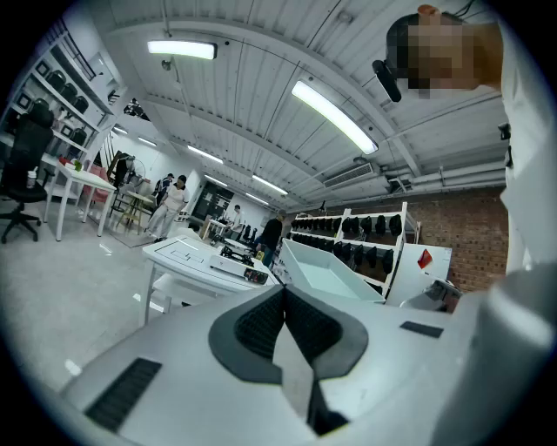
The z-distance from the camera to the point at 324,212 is 3286 mm.
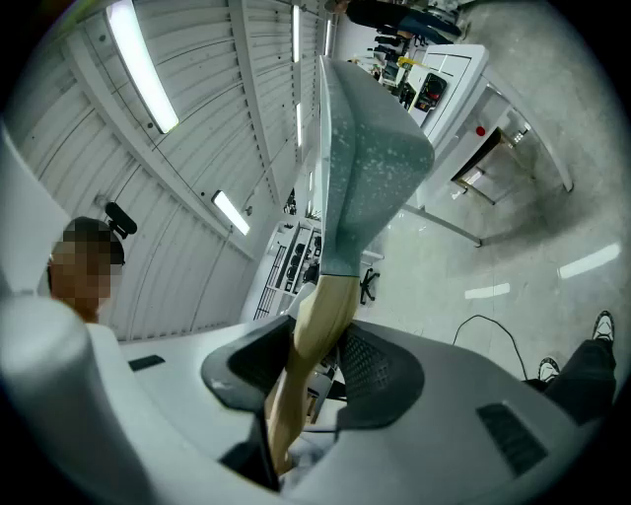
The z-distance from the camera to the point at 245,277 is 3965 mm.
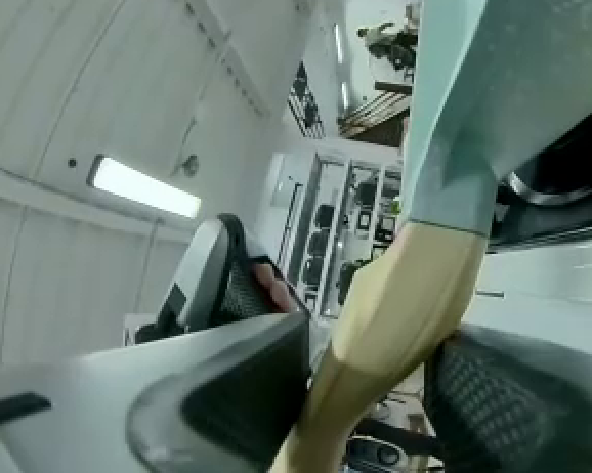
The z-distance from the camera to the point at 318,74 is 4508 mm.
